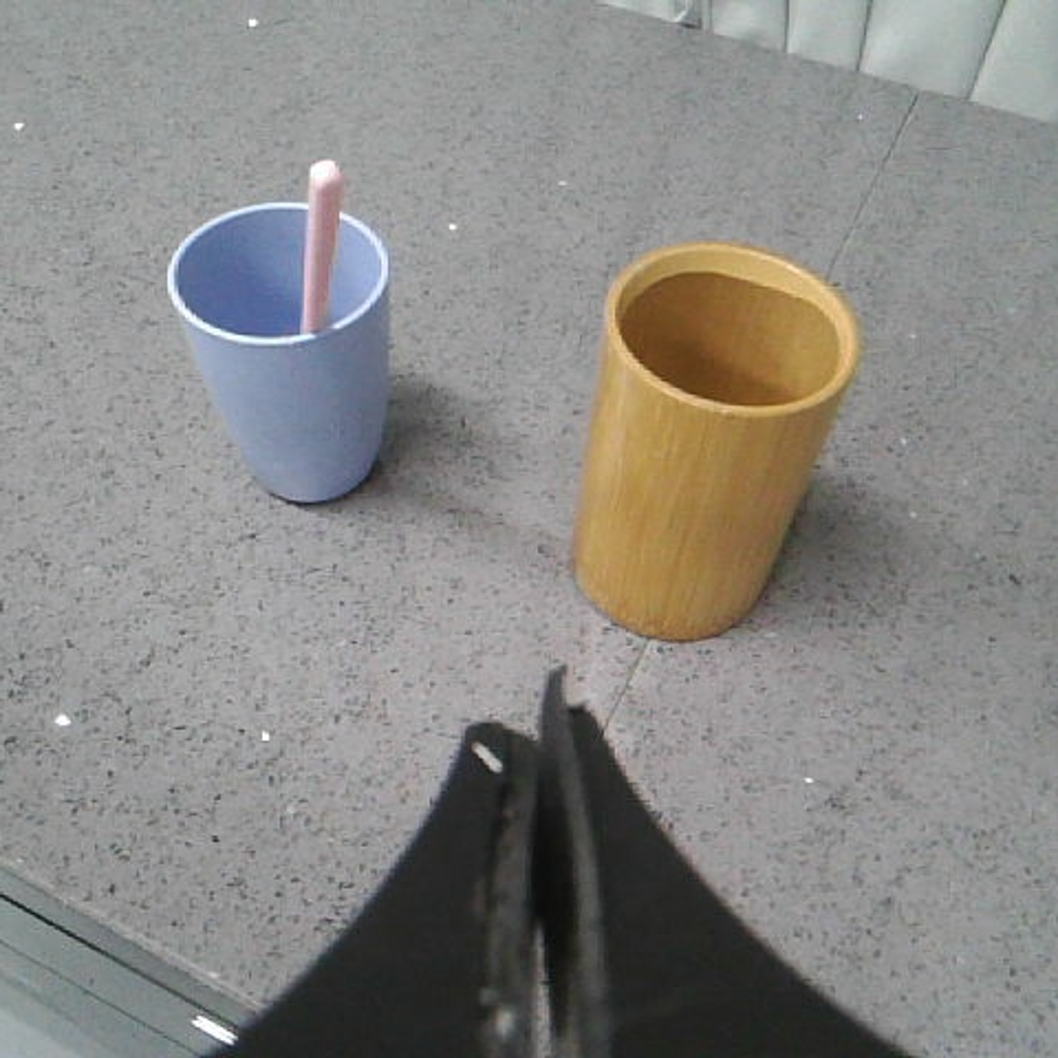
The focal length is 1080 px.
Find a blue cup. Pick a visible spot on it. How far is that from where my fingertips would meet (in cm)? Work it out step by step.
Where the fingertips would meet: at (541, 801), depth: about 11.7 cm
Blue cup: at (303, 397), depth: about 39.5 cm
Ahead = object depth - fingertip depth = 39.5 - 11.7 = 27.8 cm
Right of the fingertips: about -7.9 cm
Down from the fingertips: about -7.0 cm
Total distance = sqrt(ahead^2 + right^2 + down^2) = sqrt(27.8^2 + (-7.9)^2 + (-7.0)^2) = 29.7 cm
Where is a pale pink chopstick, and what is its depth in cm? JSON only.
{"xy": [327, 181], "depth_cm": 27.4}
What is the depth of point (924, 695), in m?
0.413
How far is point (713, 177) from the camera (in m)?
0.620
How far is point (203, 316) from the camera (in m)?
0.411
